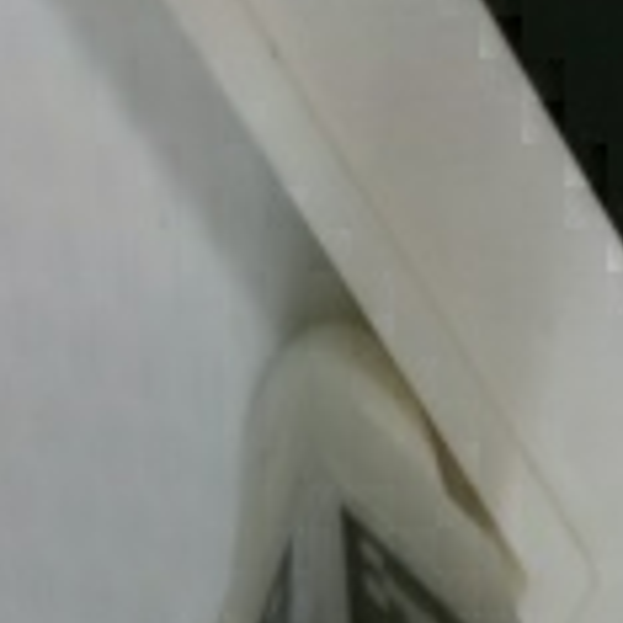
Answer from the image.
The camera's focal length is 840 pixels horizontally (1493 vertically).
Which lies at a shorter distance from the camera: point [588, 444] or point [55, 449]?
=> Point [588, 444].
